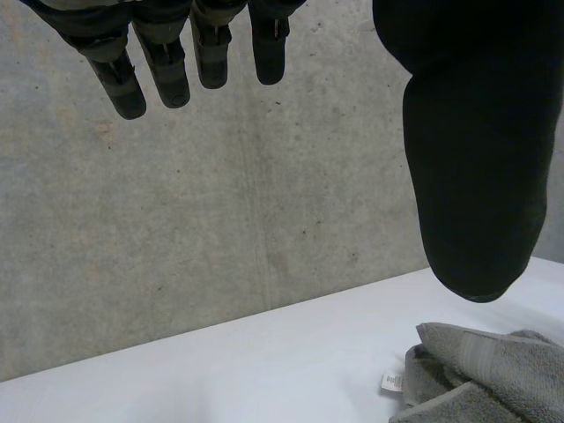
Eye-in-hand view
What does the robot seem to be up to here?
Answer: It seems to be reaching toward a piece of cloth on a white surface, perhaps to pick it up or fold it.
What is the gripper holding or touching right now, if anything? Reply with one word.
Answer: Nothing
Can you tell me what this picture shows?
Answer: Black robotic fingers hang over a white surface with a crumpled grey cloth on it, in front of a plain concrete wall.
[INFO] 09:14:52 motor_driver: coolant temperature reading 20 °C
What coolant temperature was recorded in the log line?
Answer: 20 °C
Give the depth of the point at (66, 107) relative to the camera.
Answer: 580 mm.
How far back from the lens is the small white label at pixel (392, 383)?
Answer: 487 mm.
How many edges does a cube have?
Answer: 12 edges
